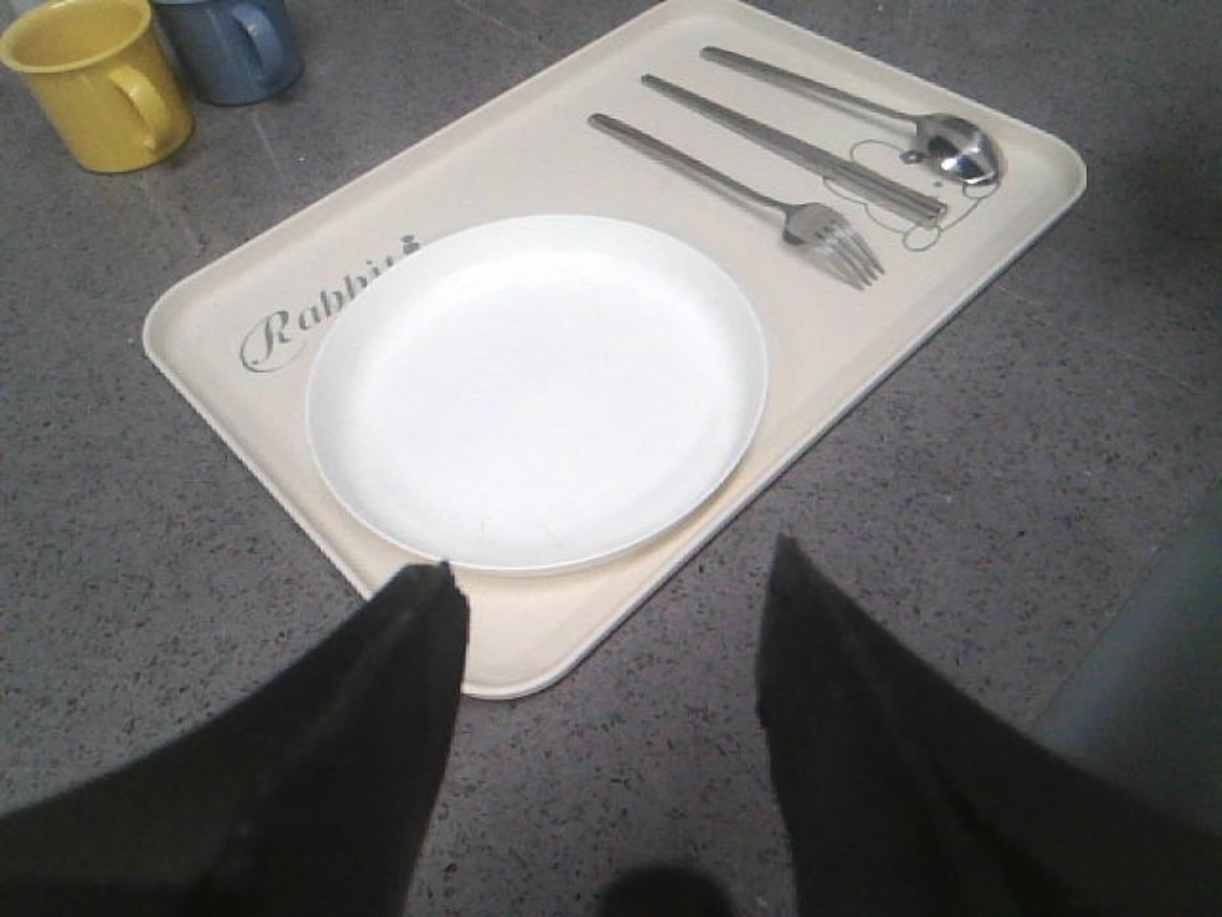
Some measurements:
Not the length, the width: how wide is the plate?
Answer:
~181 millimetres.
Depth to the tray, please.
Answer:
~426 millimetres.
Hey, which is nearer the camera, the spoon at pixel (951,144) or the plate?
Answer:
The plate.
